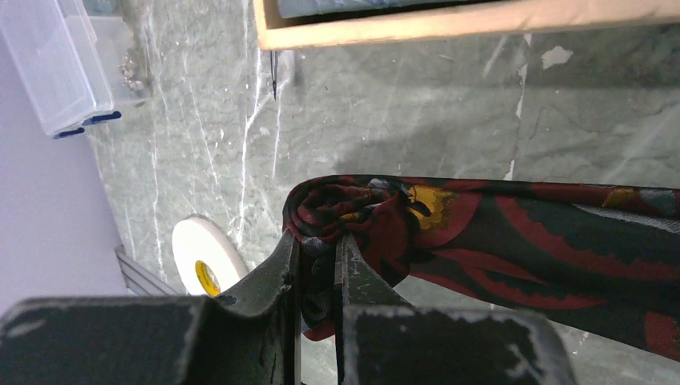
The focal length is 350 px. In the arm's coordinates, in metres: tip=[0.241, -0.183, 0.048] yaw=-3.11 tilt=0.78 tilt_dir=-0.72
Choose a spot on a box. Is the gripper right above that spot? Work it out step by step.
Box: at (513, 16)
Spot straight below the gripper: (375, 204)
Offset right in the image ~ 0.064 m
Offset up in the image ~ 0.080 m
Image right, in the arm's axes = (cos(yaw), sin(yaw)) = (cos(-3.11), sin(-3.11)) = (-1.000, -0.032)
Image up, in the arm's axes = (-sin(yaw), cos(yaw)) = (0.032, -1.000)
Move = offset right * image right + offset up * image up = 0.064 * (-1.000, -0.032) + 0.080 * (0.032, -1.000) = (-0.061, -0.082) m
Target = tip + move = (0.241, -0.183) + (-0.061, -0.082) = (0.180, -0.265) m
Length of the move = sqrt((-0.061)**2 + (-0.082)**2) = 0.102 m
Lined up (within 0.02 m)? 0.102 >= 0.02, so no
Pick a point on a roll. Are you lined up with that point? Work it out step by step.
Roll: at (211, 268)
Spot straight below the gripper: (375, 204)
Offset right in the image ~ -0.168 m
Offset up in the image ~ -0.109 m
Image right, in the arm's axes = (cos(yaw), sin(yaw)) = (cos(-3.11), sin(-3.11)) = (-1.000, -0.032)
Image up, in the arm's axes = (-sin(yaw), cos(yaw)) = (0.032, -1.000)
Move = offset right * image right + offset up * image up = -0.168 * (-1.000, -0.032) + (-0.109) * (0.032, -1.000) = (0.165, 0.114) m
Target = tip + move = (0.241, -0.183) + (0.165, 0.114) = (0.406, -0.069) m
Length of the move = sqrt(0.165**2 + 0.114**2) = 0.201 m
Lined up (within 0.02 m)? 0.201 >= 0.02, so no
